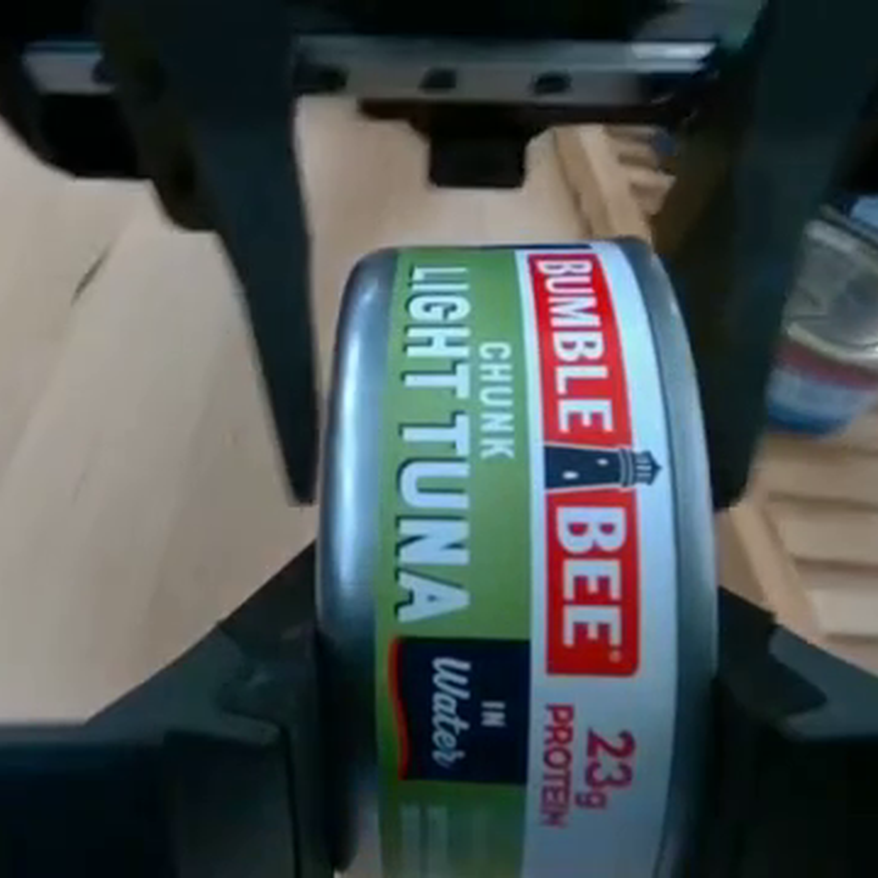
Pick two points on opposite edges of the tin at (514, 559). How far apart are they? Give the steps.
Physical span ≈ 3.9 cm
Endpoints: (319, 562), (712, 557)
Span in the image = √((712 − 319)² + (562 − 557)²) = 393 px
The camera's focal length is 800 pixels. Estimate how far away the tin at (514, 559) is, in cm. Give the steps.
Depth = focal length × physical span / span in the image = 800 × 3.9 / 393 = 7.9 cm
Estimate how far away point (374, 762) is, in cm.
8.0
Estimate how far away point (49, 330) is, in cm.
25.7
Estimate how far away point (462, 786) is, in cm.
7.9
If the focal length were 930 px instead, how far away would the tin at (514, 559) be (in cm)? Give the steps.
Depth = focal length × physical span / span in the image = 930 × 3.9 / 393 = 9.2 cm
